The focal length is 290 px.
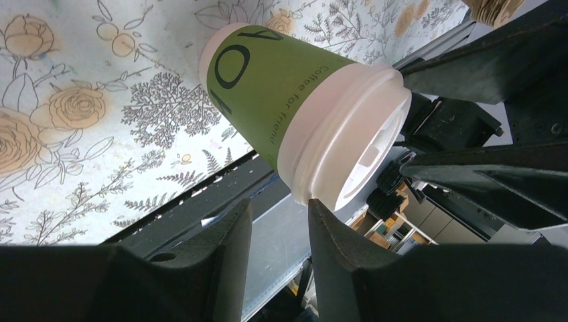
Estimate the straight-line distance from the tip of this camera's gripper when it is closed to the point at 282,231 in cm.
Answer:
36.3

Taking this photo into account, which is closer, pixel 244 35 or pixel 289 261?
pixel 244 35

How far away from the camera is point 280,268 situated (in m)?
0.625

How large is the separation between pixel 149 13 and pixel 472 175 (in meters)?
0.189

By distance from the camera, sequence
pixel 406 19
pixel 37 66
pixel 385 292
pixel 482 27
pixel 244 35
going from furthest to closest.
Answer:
pixel 482 27, pixel 406 19, pixel 244 35, pixel 37 66, pixel 385 292

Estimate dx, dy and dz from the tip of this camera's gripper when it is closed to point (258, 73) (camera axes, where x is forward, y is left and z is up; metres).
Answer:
(0.006, 0.012, 0.068)

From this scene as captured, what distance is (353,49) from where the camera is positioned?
318 millimetres

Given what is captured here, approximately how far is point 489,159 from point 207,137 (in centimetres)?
19.4

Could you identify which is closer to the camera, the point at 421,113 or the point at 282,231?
the point at 421,113

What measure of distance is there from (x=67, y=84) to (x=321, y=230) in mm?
148

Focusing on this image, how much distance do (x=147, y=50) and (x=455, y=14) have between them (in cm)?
50.9

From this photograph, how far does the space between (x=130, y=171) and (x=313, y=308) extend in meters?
0.964

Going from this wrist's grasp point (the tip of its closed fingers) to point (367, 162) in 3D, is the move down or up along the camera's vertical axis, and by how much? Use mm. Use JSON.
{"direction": "up", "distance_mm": 20}

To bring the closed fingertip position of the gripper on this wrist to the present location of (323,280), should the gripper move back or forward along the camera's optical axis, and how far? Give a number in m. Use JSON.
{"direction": "back", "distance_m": 0.049}

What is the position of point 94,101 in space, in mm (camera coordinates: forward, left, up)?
(161, 108, 35)

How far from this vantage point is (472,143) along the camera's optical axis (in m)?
0.355

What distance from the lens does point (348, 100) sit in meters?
0.125

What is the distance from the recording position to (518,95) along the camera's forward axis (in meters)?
0.179

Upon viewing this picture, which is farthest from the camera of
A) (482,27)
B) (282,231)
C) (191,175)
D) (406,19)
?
(482,27)

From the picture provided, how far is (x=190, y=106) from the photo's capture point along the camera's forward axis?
210 mm

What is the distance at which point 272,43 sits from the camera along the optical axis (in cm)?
16.5

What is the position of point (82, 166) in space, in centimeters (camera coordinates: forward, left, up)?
(17.8, 12.7, -0.1)

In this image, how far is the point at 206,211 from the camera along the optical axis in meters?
0.304

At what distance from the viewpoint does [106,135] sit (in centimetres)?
17.8

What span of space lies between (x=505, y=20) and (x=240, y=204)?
484 mm

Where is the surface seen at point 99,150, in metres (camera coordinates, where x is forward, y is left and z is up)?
(0.180, 0.117, 0.008)

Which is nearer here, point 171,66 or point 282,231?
point 171,66
